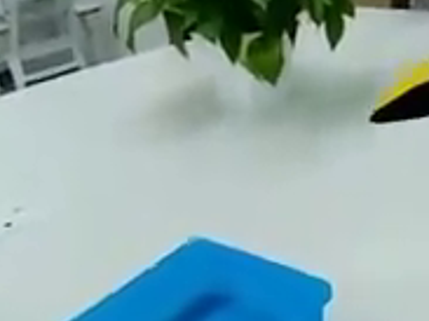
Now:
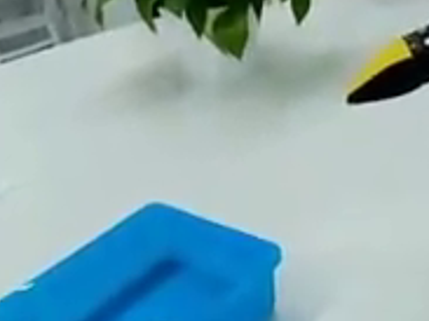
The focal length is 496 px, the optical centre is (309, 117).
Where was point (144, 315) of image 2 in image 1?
out of view
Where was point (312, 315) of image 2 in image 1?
out of view
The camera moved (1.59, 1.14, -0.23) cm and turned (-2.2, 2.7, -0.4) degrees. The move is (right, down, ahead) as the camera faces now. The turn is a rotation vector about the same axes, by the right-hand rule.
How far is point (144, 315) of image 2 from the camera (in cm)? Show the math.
In image 1: out of view, so can't triangulate
Depth by eye ≈ 31.7 cm
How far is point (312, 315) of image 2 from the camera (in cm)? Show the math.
In image 1: out of view, so can't triangulate
Depth by eye ≈ 32.4 cm
